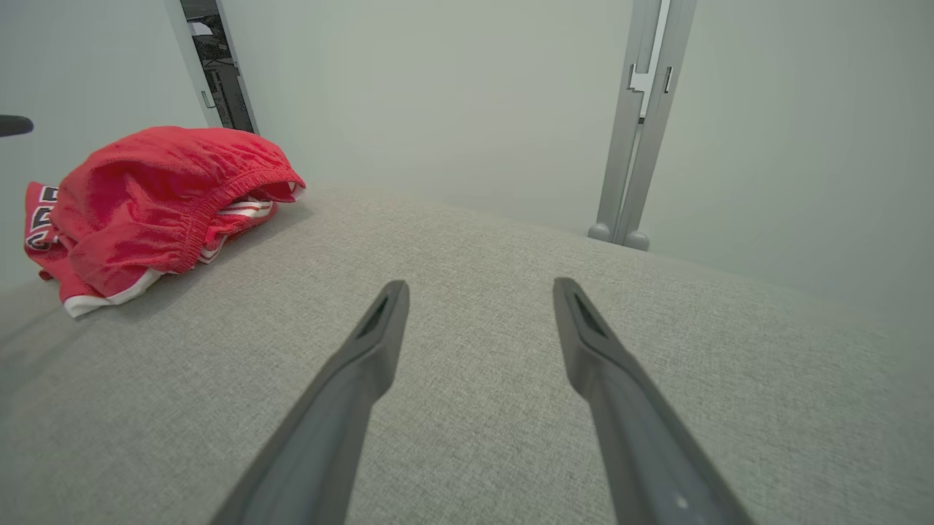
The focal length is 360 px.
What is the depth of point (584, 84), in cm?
56.8
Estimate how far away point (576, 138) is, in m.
0.614
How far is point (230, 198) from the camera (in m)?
0.334
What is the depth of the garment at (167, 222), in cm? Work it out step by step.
True span ≈ 11.7 cm
Opposite edges: (127, 136), (189, 270)
Apparent span = √((189 - 127)² + (270 - 136)²) = 148 px
Distance = focal length · true span / apparent span = 360 · 11.7 / 148 = 28.5 cm
